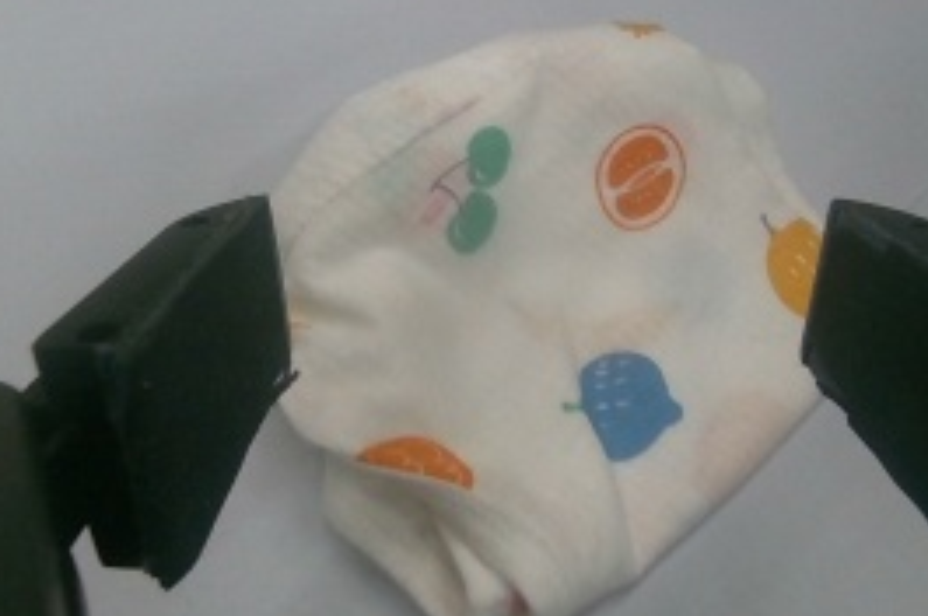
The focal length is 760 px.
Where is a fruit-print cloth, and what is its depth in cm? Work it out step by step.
Location: (548, 222)
Opposite edges: (452, 60), (648, 566)
Span in the image = √((648 - 452)² + (566 - 60)²) = 543 px
Real span ≈ 13.4 cm
Depth = focal length × real span / span in the image = 760 × 13.4 / 543 = 18.8 cm
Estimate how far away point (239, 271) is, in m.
0.097
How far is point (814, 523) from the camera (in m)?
0.193
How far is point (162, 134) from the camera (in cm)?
21.5
